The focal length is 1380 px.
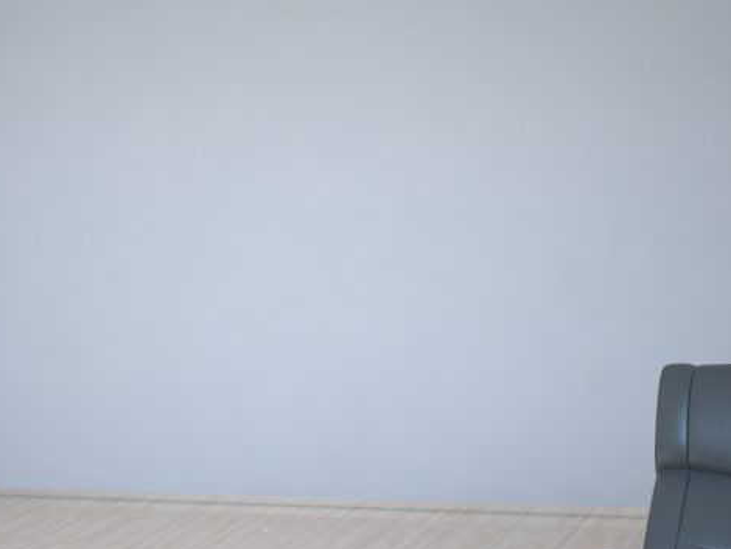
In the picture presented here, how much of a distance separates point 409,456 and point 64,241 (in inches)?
73.9

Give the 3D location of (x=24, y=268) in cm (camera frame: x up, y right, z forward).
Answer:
(3, -159, 635)

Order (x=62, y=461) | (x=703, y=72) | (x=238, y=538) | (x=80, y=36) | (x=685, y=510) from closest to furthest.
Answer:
(x=685, y=510) → (x=703, y=72) → (x=238, y=538) → (x=80, y=36) → (x=62, y=461)

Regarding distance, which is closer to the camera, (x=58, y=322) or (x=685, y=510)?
(x=685, y=510)

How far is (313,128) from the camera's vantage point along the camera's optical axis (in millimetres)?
5642

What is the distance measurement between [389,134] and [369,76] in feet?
0.78

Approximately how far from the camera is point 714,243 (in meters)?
5.06

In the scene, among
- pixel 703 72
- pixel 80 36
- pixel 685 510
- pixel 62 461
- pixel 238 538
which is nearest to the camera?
pixel 685 510

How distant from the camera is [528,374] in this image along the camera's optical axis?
542cm

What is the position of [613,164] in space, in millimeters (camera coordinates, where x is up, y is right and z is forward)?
(398, 903, 5169)

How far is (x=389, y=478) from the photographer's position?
5.73 metres

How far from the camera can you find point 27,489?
6550mm

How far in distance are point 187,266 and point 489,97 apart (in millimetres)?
1538

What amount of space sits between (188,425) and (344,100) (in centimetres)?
162

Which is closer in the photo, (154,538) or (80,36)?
(154,538)

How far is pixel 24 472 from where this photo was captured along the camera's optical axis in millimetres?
6540

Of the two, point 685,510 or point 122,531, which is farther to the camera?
point 122,531

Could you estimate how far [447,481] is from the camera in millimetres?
5630

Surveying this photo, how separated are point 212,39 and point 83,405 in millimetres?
1802

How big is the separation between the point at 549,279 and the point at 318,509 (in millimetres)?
1435

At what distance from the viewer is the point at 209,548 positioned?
5.45 meters

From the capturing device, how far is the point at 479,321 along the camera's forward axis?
5.47 metres

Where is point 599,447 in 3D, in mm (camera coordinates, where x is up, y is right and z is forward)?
(-668, 900, 5345)
